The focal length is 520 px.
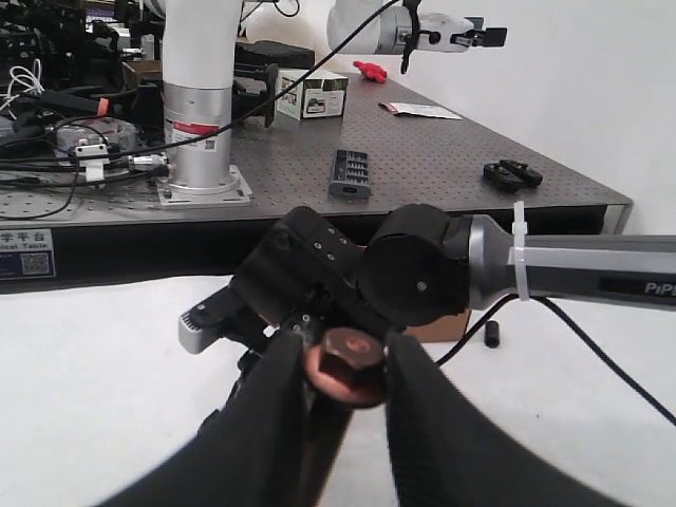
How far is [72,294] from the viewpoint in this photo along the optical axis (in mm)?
618

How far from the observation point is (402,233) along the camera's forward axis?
13.04 inches

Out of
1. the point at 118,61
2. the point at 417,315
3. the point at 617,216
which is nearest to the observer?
the point at 417,315

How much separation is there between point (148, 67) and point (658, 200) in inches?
44.82

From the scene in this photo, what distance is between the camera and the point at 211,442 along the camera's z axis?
0.075m

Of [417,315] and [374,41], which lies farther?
[374,41]

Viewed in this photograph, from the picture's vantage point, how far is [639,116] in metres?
1.002

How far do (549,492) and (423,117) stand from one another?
4.728 feet

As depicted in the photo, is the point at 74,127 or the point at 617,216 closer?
the point at 74,127

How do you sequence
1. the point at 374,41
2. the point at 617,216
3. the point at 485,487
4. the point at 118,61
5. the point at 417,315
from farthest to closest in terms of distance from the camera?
the point at 118,61, the point at 617,216, the point at 374,41, the point at 417,315, the point at 485,487

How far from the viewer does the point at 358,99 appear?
1.543 metres

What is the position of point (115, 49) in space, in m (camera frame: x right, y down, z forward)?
(-0.540, -0.441, 1.274)

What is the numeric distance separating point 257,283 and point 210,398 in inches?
7.67

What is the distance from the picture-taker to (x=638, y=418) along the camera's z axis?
0.551 m

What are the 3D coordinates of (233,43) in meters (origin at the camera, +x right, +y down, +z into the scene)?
(-0.144, -0.257, 0.719)

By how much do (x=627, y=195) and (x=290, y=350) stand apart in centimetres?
110.0

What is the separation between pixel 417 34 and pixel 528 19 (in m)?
0.533

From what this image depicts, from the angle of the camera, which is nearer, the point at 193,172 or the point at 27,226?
the point at 27,226

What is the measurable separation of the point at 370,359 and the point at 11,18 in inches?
46.65

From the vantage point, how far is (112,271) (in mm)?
705

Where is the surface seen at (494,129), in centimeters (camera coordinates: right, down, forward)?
(42.0, -27.4, 140.8)

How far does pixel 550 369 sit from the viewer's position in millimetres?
607

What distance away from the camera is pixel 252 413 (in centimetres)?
8.3
